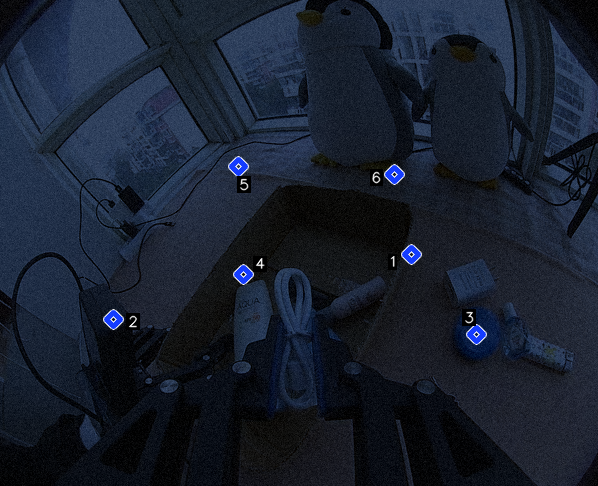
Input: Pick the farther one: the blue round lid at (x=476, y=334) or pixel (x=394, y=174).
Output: Pixel (x=394, y=174)
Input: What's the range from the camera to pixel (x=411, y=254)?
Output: 242 millimeters
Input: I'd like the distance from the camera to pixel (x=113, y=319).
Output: 108 millimeters
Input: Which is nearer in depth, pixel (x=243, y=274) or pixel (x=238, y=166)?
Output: Pixel (x=243, y=274)
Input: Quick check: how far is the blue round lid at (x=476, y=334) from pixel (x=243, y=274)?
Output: 255 millimeters
